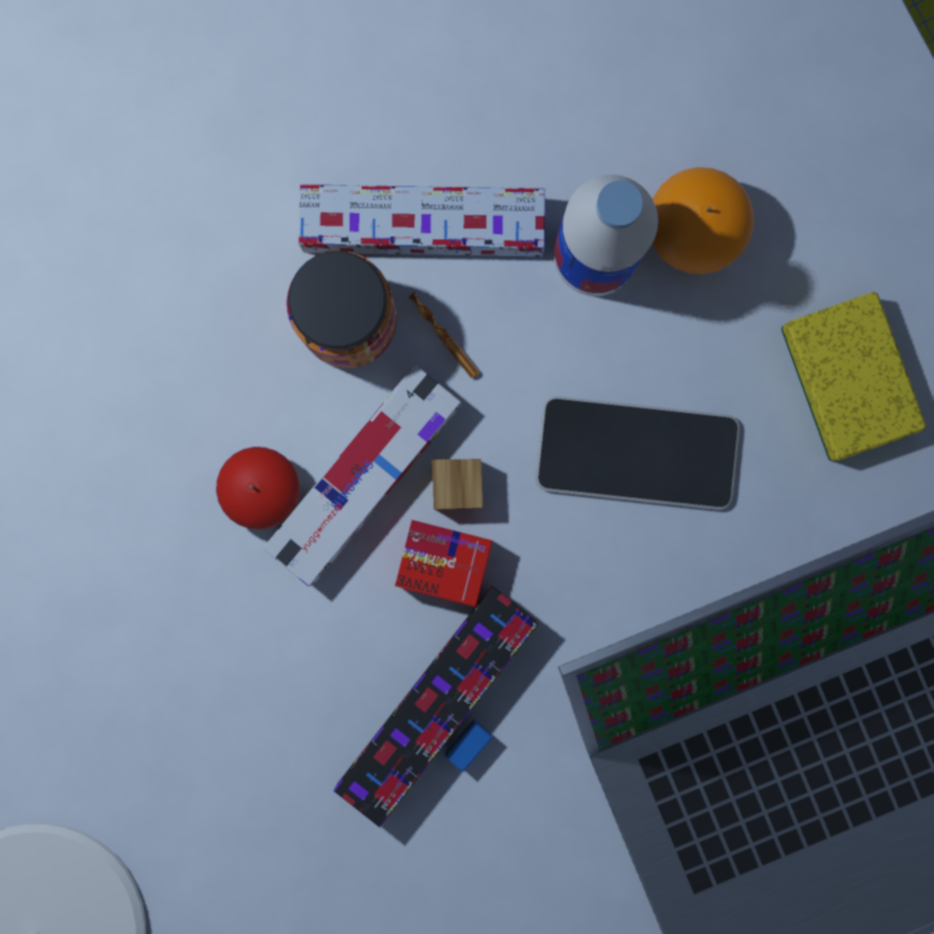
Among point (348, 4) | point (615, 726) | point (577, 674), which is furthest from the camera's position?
point (348, 4)

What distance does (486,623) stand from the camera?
117.9cm

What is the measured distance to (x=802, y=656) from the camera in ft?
3.86

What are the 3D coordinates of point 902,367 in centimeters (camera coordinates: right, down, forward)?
(33.5, -7.6, 119.8)

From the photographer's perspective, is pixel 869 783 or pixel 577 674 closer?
pixel 577 674

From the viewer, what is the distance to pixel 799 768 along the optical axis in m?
1.20

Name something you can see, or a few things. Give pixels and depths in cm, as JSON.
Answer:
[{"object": "box", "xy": [421, 219], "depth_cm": 119.3}, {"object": "jar", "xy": [342, 308], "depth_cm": 111.7}]

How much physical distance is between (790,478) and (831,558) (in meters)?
0.20

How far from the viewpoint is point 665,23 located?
48.71 inches

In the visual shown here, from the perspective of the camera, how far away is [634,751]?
3.940 ft

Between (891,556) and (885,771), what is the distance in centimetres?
23.2

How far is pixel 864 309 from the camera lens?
3.935 ft

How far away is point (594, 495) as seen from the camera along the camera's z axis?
3.983 feet

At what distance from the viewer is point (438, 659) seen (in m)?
1.18

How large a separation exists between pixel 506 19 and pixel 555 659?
507mm

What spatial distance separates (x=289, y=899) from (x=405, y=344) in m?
0.44

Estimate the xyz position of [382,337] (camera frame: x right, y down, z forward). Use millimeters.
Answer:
(-62, -96, 1153)
